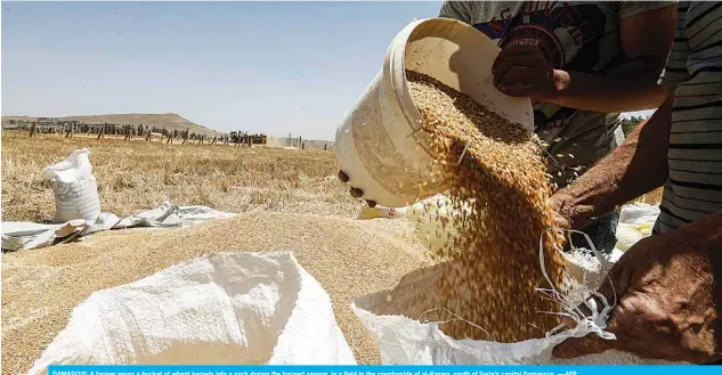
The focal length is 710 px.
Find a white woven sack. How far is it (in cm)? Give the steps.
Pixel: (443, 349)
Edges: (356, 315), (664, 363)
Apparent span = sqrt((664 - 356)^2 + (363 - 315)^2) = 312 px
Physical span ≈ 44.4 cm
Depth = focal length * physical span / apparent span = 710 * 44.4 / 312 = 101.0 cm
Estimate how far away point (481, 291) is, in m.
1.21
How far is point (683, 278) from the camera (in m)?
0.91
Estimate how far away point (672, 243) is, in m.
0.93
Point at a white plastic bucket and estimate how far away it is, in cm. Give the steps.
Pixel: (397, 119)
Edges: (356, 187), (477, 30)
Apparent span = sqrt((477 - 356)^2 + (187 - 30)^2) = 198 px
Physical span ≈ 39.4 cm
Depth = focal length * physical span / apparent span = 710 * 39.4 / 198 = 141.3 cm
